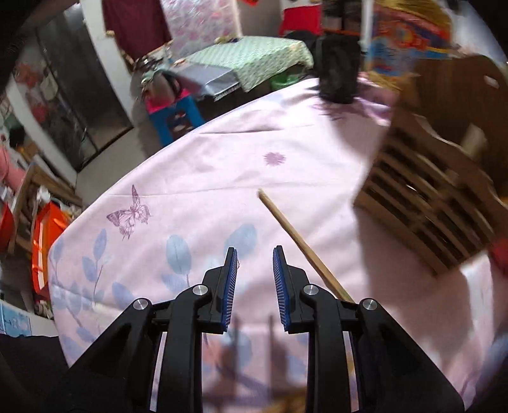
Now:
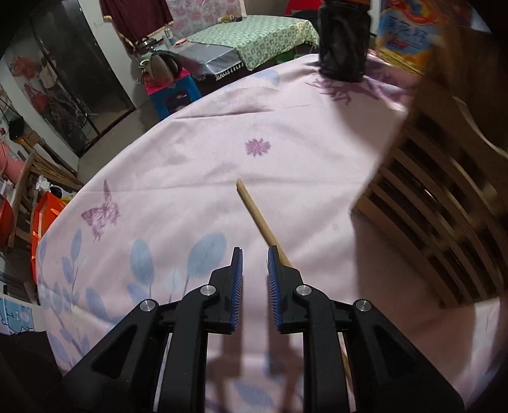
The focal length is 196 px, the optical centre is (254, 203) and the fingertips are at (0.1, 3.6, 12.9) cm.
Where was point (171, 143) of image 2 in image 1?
[197, 154]
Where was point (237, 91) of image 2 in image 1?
[251, 112]
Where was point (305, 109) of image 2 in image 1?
[310, 128]
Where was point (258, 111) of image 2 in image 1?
[271, 129]
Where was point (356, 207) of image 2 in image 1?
[357, 201]
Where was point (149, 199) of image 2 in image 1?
[181, 201]
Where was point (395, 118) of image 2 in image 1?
[381, 132]
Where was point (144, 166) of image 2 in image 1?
[173, 173]
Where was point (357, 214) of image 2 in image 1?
[358, 206]
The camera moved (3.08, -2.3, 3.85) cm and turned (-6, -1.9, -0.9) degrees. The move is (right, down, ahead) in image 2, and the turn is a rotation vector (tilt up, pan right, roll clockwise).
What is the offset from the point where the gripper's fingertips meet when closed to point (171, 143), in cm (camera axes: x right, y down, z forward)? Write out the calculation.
Match in image 1: (197, 154)
Lens distortion: too large to triangulate
Depth by eye ≈ 21.1 cm
Right of the camera ≈ -9.9 cm
Down from the camera ≈ -7.1 cm
Offset = (right, down, depth) - fingertips = (-9.9, -7.1, 21.1) - (0.1, 3.6, 12.9) = (-10.0, -10.7, 8.2) cm
Between the fingers? no
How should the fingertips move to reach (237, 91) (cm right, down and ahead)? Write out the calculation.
Match in image 1: (251, 112)
Lens distortion: too large to triangulate
Depth by eye ≈ 23.7 cm
Right of the camera ≈ -2.4 cm
Down from the camera ≈ -15.4 cm
Offset = (right, down, depth) - fingertips = (-2.4, -15.4, 23.7) - (0.1, 3.6, 12.9) = (-2.5, -19.0, 10.8) cm
Between the fingers? no
